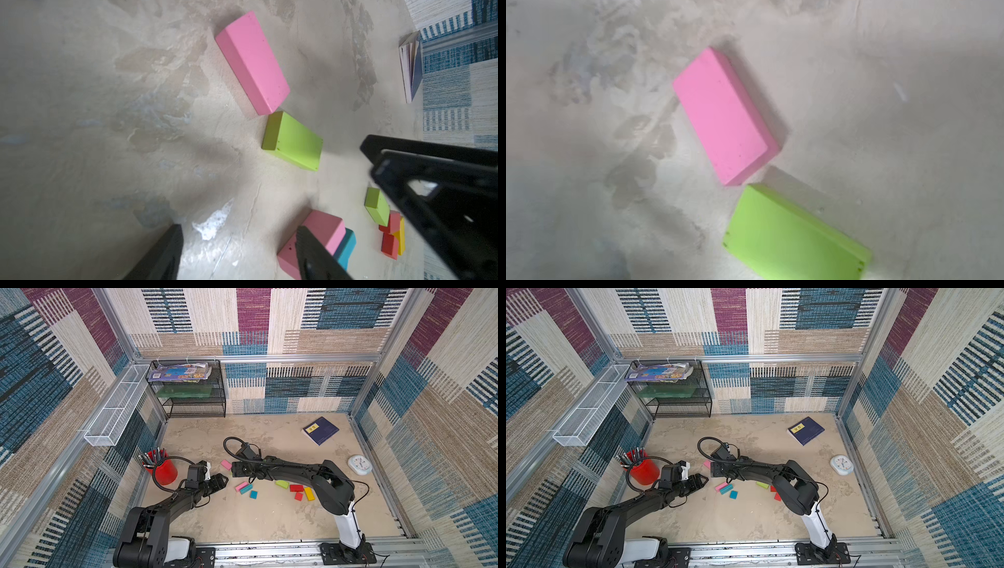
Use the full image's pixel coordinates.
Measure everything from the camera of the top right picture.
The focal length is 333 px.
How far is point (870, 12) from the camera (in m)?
0.15
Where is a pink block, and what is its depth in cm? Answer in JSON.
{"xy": [727, 115], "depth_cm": 16.0}
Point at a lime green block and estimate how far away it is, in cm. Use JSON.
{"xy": [798, 252], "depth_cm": 13.9}
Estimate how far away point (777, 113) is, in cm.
16.6
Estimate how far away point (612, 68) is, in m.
0.21
